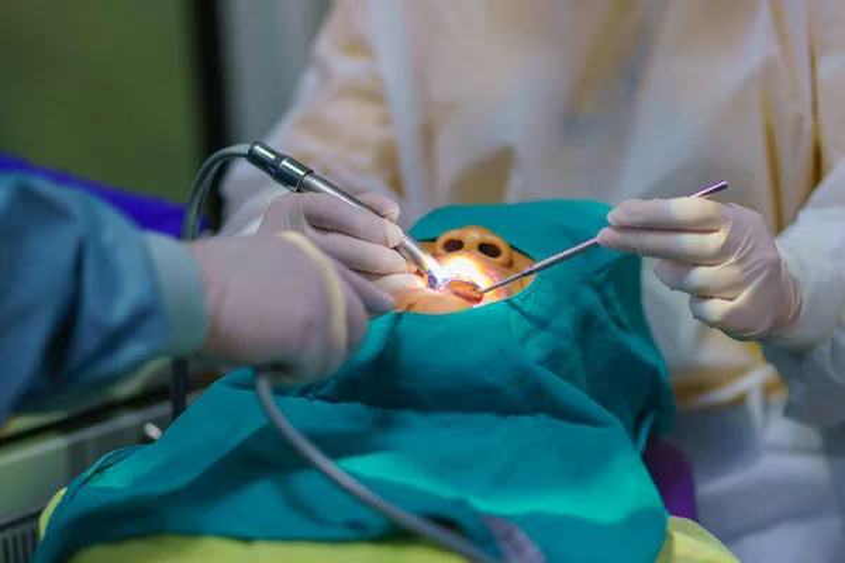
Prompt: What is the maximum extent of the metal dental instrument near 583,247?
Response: about 18.5 centimetres

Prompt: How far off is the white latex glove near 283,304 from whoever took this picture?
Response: about 72.9 centimetres

